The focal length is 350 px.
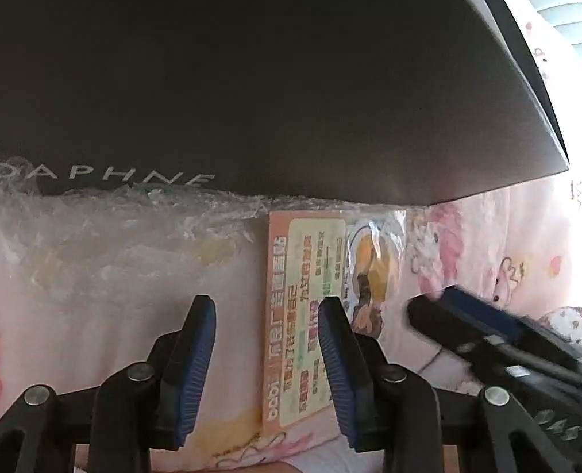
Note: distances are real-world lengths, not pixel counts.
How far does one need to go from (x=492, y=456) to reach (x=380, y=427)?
2.7 centimetres

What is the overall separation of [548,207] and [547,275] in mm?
75

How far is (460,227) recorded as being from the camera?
293 millimetres

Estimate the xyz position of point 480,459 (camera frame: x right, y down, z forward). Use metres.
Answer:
(0.043, 0.050, 0.059)

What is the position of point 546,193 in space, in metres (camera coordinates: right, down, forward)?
(0.292, -0.045, 0.323)

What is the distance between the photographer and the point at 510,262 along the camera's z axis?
319 mm

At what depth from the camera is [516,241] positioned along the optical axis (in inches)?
12.61

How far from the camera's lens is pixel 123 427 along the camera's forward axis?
62 millimetres

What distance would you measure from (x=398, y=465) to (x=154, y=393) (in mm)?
61

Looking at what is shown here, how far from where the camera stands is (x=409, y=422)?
0.216 feet

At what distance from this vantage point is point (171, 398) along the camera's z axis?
3.06 inches

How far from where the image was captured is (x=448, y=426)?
6.8 cm

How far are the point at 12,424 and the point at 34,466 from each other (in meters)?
0.02

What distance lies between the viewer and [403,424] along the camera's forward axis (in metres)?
0.07

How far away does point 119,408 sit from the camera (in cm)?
6.9

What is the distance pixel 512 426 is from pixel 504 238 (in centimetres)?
31.3

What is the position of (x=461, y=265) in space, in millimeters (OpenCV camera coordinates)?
(153, 27, 292)

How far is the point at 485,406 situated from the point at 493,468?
19mm
